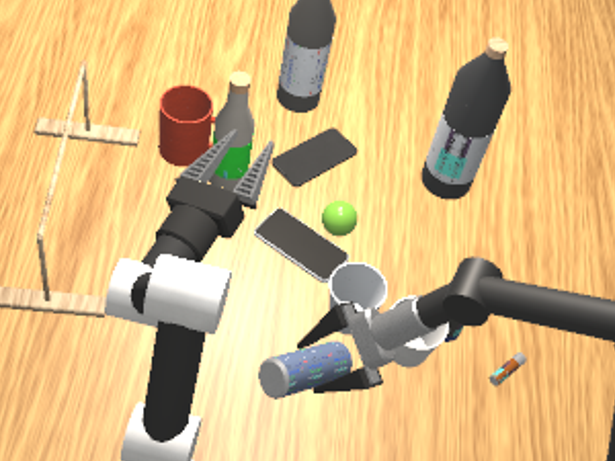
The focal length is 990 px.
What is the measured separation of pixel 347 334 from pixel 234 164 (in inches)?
12.34

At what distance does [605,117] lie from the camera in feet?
5.958

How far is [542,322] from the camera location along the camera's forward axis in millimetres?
1040

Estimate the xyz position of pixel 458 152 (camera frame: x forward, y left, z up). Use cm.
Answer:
(154.9, -23.8, 12.3)

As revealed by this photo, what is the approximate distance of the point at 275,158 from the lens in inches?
64.23

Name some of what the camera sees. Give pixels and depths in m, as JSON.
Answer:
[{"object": "bottle", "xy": [468, 123], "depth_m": 1.496}, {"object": "cup", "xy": [357, 287], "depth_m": 1.466}]

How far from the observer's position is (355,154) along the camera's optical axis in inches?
65.67

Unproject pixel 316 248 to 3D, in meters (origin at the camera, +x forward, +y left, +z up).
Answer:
(1.533, -0.015, -0.028)

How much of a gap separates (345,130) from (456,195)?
8.91 inches

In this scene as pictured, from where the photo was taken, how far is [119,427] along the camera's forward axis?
4.353 feet

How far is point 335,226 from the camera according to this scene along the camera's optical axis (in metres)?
1.525

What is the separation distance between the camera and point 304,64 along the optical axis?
1.620 metres

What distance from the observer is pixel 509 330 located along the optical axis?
1.501 meters
